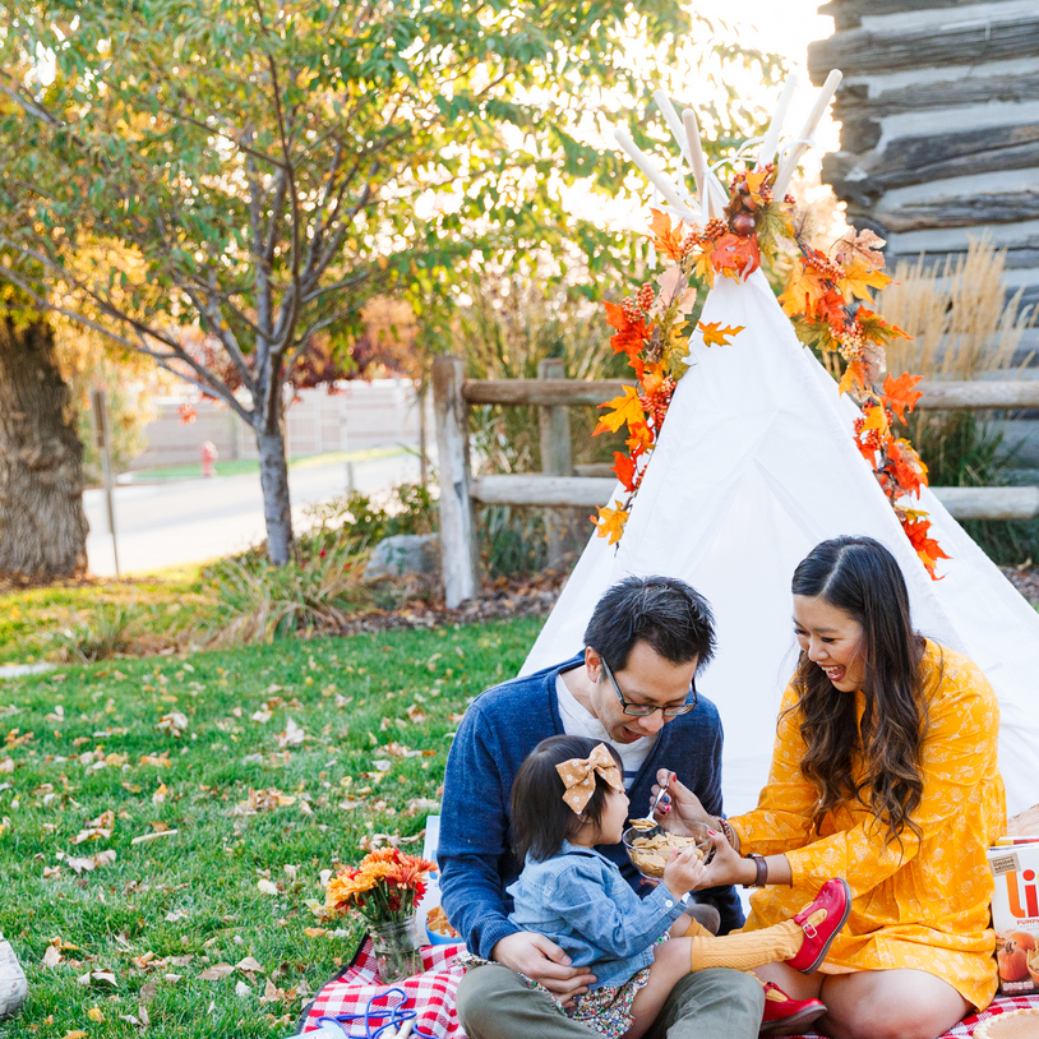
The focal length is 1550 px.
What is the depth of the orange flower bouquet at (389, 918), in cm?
387.7
